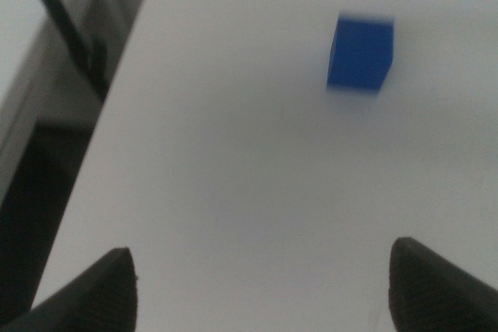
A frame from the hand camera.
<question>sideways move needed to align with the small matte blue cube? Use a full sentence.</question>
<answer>To line the gripper up with the small matte blue cube, it needs to move 8.5 centimeters to the right.</answer>
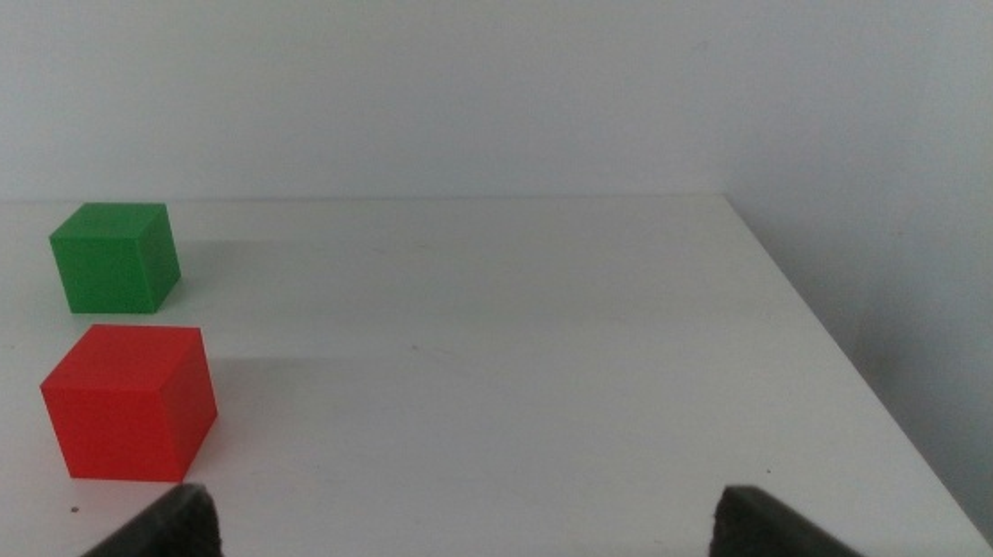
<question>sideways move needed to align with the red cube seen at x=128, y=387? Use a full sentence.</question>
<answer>To line the gripper up with the red cube seen at x=128, y=387, it needs to move 13.3 centimeters to the left.</answer>
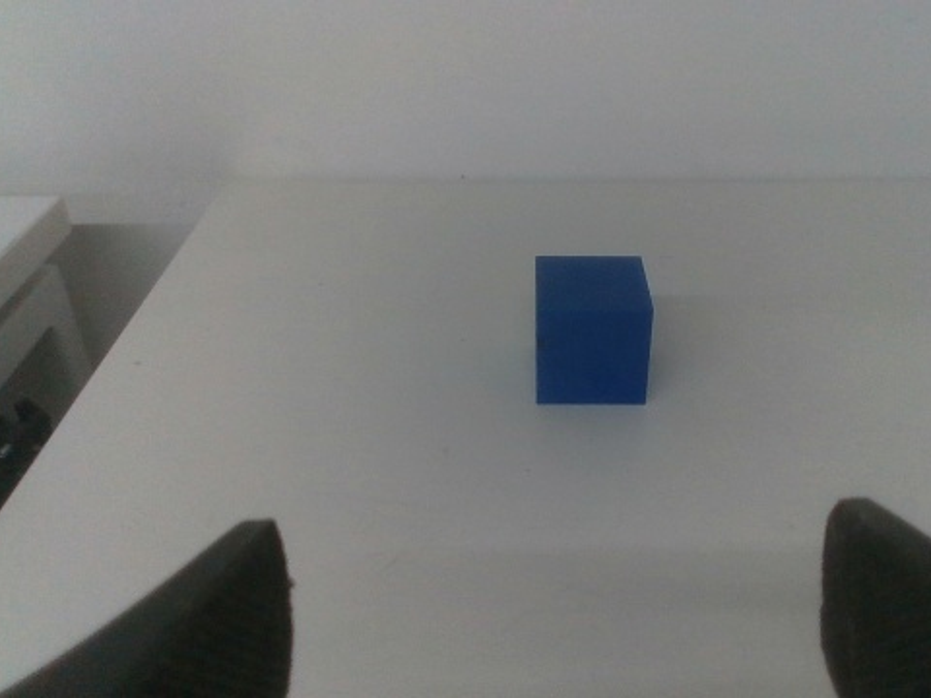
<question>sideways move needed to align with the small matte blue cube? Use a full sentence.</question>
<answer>To line the gripper up with the small matte blue cube, it needs to move 2.2 centimeters to the right.</answer>
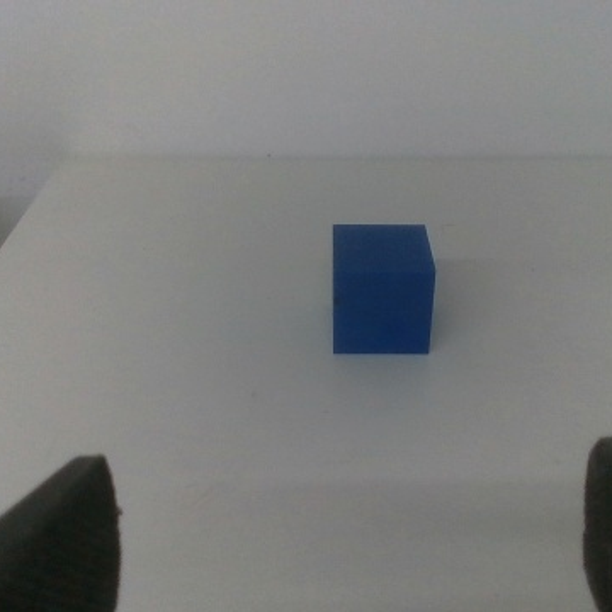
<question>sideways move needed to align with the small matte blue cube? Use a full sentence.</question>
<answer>To line the gripper up with the small matte blue cube, it needs to move 2.2 centimeters to the right.</answer>
